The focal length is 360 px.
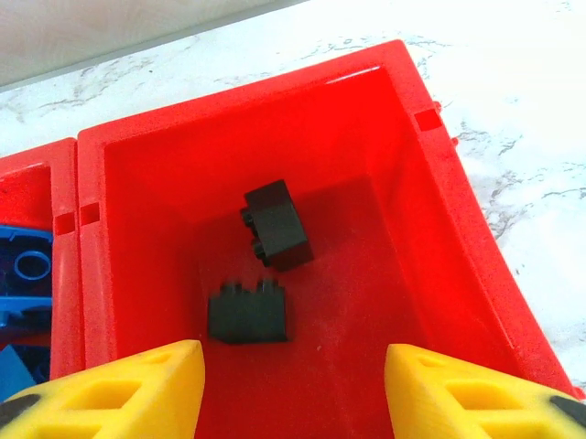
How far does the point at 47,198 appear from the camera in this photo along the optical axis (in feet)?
0.461

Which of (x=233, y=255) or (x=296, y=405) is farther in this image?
(x=233, y=255)

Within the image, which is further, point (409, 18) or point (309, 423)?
point (409, 18)

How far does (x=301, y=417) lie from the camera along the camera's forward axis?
15.6 cm

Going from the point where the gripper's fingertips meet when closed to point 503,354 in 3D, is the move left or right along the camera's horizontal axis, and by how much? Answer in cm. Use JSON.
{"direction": "right", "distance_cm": 5.4}

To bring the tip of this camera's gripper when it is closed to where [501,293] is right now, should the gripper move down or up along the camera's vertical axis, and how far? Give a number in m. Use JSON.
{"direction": "up", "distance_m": 0.018}

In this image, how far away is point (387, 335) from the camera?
6.39 inches

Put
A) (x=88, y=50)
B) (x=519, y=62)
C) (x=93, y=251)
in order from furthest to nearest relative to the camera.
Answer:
(x=88, y=50)
(x=519, y=62)
(x=93, y=251)

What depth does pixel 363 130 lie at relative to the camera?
0.147 meters

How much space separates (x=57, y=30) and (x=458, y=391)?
0.314 m

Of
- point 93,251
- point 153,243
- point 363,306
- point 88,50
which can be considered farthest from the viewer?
point 88,50

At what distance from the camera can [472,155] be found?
0.623 feet

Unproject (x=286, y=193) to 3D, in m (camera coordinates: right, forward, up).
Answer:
(-0.003, 0.159, 0.013)

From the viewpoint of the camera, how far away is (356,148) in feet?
0.526

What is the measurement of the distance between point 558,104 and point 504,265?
0.500 feet

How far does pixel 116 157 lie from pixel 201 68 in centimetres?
13.5

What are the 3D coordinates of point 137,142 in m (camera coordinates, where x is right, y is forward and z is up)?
(-0.054, 0.126, 0.028)

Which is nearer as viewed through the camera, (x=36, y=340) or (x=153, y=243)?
(x=153, y=243)

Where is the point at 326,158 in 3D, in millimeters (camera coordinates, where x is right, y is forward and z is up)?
(15, 162, 29)

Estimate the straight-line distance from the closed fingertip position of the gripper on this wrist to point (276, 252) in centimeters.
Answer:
6.2

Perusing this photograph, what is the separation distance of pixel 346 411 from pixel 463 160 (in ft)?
0.450

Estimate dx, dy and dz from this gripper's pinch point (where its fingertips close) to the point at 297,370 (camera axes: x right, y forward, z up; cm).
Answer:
(0.1, 6.9, -3.1)

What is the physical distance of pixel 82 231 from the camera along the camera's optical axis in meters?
0.113

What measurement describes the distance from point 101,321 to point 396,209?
4.74 inches

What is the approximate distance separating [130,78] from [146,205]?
5.65 inches

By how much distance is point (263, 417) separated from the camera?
0.518 feet

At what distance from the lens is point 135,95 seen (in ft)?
0.774
